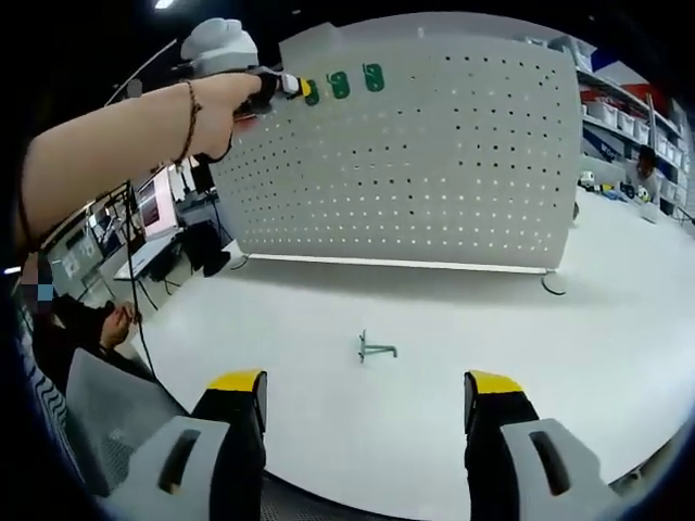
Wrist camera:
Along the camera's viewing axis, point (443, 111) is 23.8 cm out.
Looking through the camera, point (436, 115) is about 24.5 cm away.
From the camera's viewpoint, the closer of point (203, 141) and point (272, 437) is point (203, 141).
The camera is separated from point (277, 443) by 17.8 cm.
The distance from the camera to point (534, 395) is 16.5 cm.
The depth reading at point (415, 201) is 33.1 cm.
